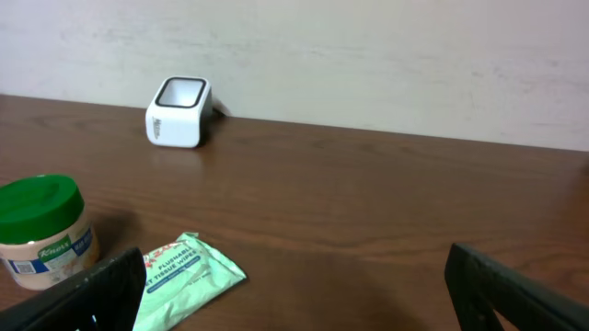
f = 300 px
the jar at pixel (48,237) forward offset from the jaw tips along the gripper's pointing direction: 11.3 cm.
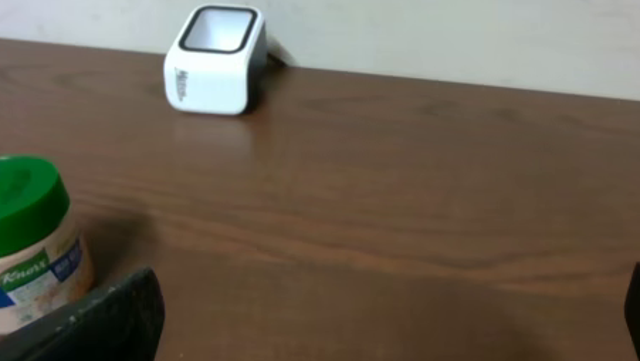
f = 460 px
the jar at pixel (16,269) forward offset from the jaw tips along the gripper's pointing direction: 11.3 cm.
